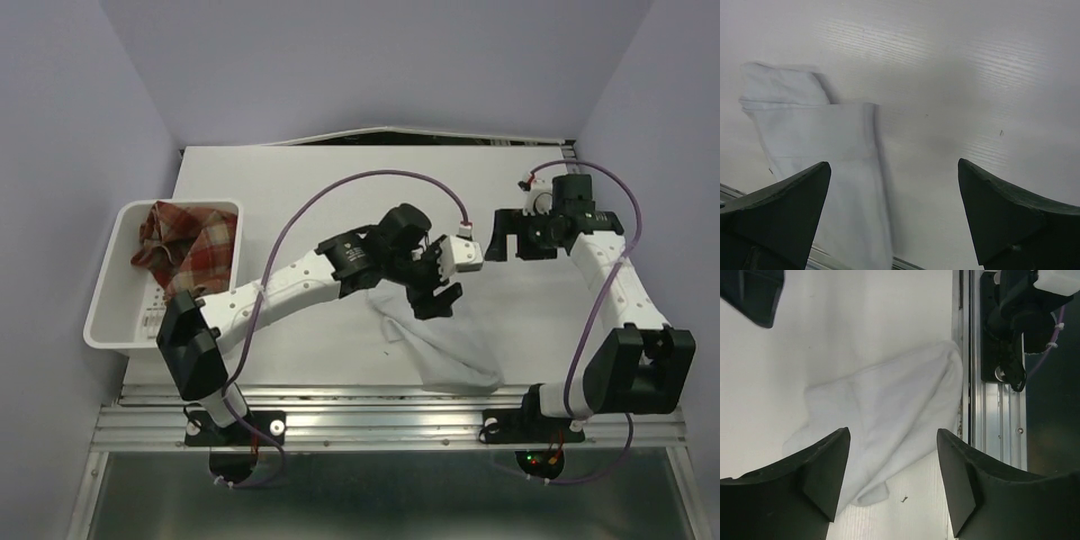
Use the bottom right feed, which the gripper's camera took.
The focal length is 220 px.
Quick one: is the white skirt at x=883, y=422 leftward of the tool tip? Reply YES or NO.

YES

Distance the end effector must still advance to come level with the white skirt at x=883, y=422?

About 12.4 centimeters

